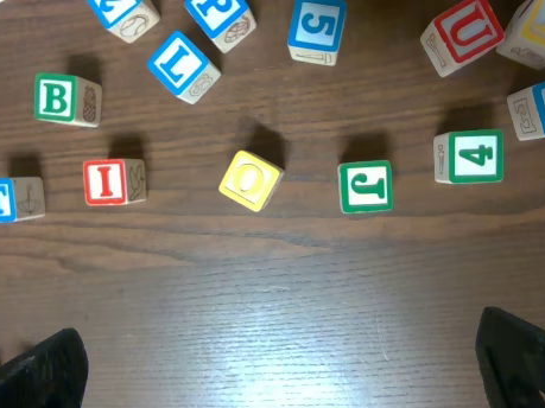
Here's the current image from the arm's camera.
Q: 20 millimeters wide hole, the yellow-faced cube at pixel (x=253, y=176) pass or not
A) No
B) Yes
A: A
